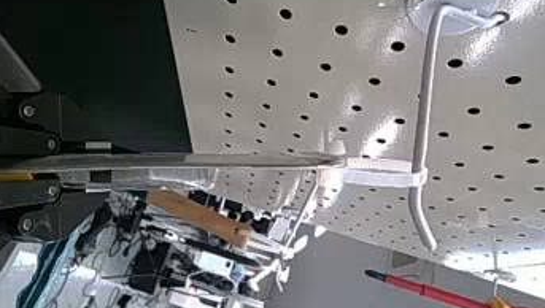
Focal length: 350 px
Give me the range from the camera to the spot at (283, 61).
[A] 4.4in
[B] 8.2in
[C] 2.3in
B
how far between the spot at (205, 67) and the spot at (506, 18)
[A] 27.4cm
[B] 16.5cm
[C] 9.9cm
B
